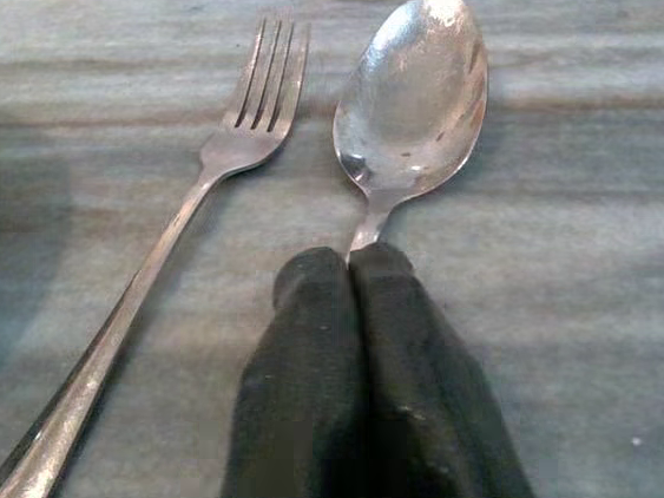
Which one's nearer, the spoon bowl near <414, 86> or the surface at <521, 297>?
surface at <521, 297>
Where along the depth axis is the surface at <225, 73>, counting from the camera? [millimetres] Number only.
153
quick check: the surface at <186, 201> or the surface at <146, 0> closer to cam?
surface at <186, 201>
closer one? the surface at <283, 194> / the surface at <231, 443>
surface at <231, 443>
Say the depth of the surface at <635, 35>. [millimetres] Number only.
142
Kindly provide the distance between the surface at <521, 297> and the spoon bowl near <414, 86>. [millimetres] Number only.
63
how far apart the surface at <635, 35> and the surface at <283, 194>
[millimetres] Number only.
117
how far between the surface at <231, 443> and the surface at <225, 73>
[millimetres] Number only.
122
